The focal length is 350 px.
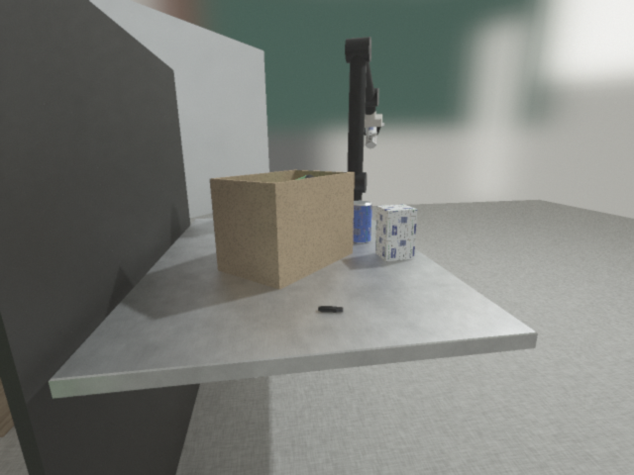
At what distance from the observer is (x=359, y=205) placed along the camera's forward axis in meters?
1.008

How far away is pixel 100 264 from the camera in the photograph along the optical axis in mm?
655

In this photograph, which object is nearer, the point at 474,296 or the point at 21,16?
the point at 21,16

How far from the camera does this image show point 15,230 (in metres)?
0.439

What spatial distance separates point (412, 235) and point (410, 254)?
0.173 feet

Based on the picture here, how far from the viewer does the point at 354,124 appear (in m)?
1.192

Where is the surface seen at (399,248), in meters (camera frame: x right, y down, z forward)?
(0.211, 0.029, 0.881)

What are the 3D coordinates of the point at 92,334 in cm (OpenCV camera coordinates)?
(-36.0, 15.7, 55.5)

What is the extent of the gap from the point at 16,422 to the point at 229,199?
19.11 inches

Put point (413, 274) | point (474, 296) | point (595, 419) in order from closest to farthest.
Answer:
point (474, 296) → point (413, 274) → point (595, 419)

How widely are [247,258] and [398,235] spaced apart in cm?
38.0

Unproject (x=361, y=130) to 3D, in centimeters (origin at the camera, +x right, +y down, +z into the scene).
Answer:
(15.3, -37.3, 119.7)

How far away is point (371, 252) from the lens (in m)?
0.954

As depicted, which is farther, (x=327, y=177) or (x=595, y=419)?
(x=595, y=419)

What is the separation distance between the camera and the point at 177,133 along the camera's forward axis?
129.6 centimetres

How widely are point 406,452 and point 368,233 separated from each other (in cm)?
73.7

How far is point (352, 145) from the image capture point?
47.56 inches

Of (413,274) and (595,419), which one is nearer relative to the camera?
(413,274)

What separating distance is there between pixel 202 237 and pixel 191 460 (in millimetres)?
717

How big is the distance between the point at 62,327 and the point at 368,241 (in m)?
0.758

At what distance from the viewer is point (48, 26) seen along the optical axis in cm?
52.8

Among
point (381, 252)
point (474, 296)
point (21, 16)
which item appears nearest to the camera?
point (21, 16)

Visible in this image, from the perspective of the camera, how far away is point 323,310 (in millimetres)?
618
